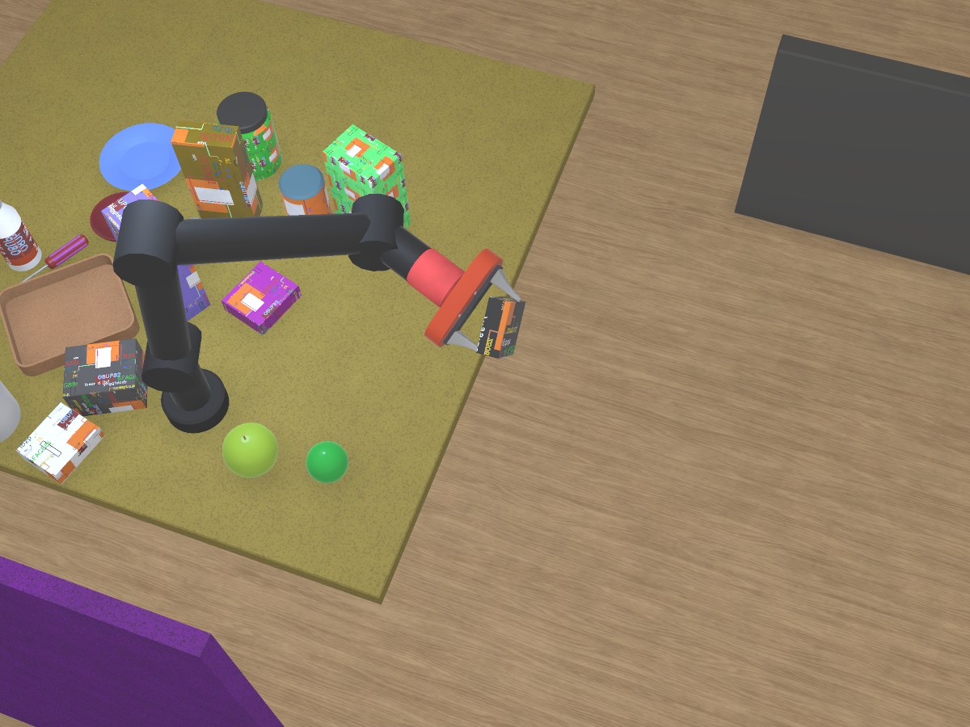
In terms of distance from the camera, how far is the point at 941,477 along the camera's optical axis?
2399mm

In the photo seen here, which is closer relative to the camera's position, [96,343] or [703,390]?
[96,343]

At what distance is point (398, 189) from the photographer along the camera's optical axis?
1683mm

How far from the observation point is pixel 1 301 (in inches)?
66.94

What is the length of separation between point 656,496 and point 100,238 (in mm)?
1225

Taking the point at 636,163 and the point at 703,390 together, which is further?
the point at 636,163

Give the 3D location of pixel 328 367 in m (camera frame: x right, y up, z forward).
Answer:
(-0.224, -0.006, 1.653)

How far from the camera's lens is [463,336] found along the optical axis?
1.447 m

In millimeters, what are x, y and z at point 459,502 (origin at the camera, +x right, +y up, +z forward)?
(-53, -290, 2398)

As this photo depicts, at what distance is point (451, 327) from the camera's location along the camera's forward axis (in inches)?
56.69

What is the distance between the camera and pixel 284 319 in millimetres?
1695

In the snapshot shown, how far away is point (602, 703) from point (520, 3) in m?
1.873

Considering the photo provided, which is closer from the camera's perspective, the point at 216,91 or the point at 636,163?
the point at 216,91

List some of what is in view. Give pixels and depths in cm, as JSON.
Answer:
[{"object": "ball", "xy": [326, 462], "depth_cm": 151.9}, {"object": "tray", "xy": [65, 313], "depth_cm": 170.7}]

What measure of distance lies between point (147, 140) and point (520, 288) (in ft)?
3.374

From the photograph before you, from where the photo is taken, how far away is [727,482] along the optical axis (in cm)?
240.6

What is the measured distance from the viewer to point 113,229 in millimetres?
1541

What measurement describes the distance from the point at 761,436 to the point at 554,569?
53.6 centimetres
